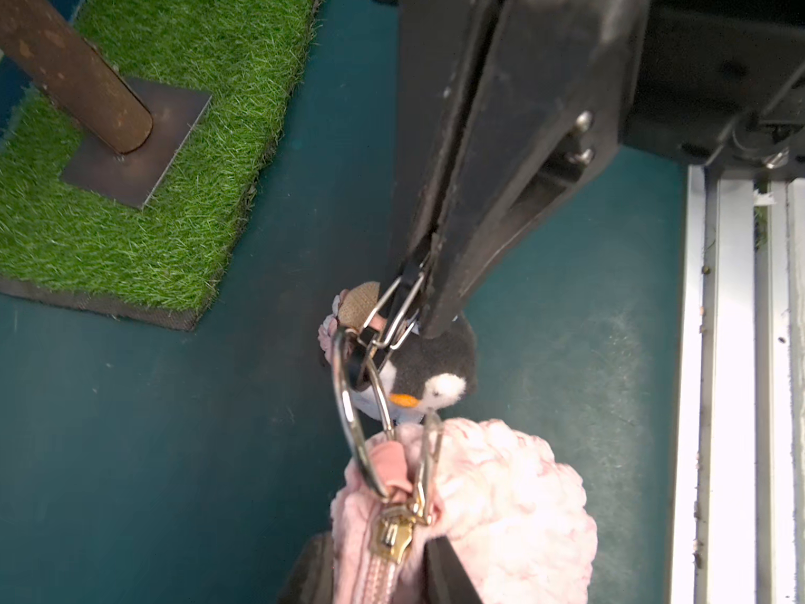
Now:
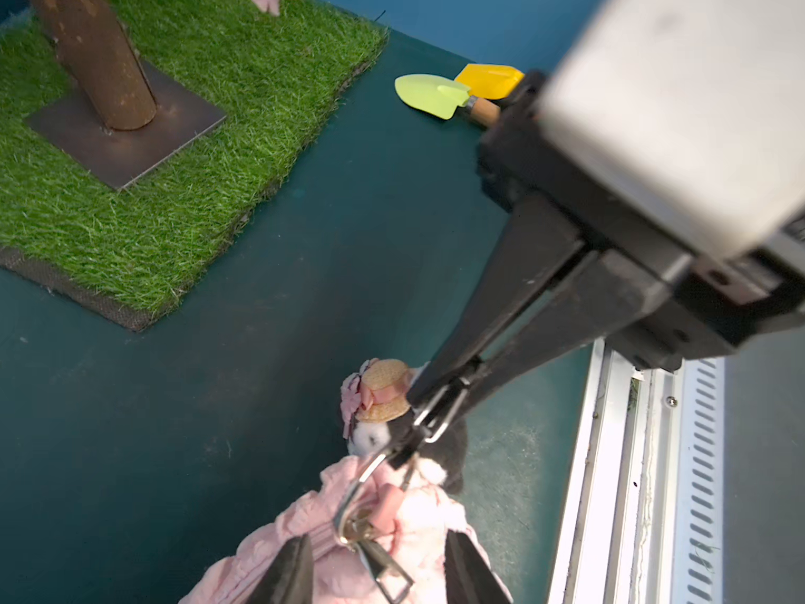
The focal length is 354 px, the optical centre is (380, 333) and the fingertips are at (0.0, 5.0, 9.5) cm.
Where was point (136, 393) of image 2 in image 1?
[202, 385]
